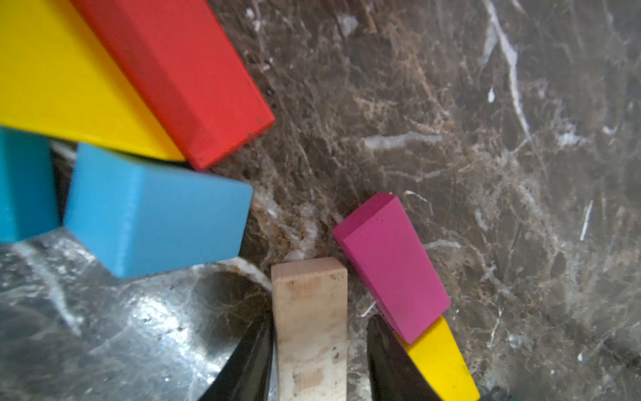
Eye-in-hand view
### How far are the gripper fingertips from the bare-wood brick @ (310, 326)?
0.9cm

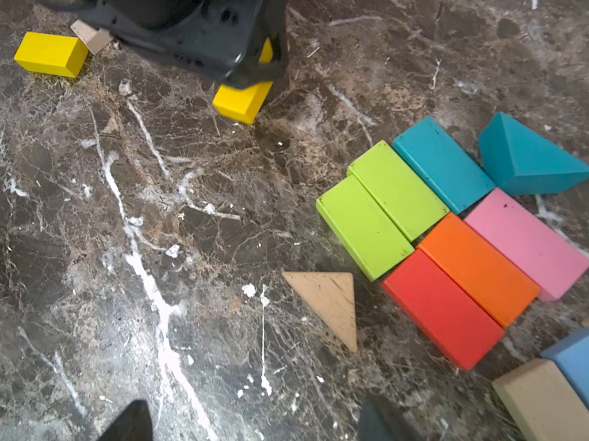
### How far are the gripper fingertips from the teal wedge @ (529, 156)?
19.9cm

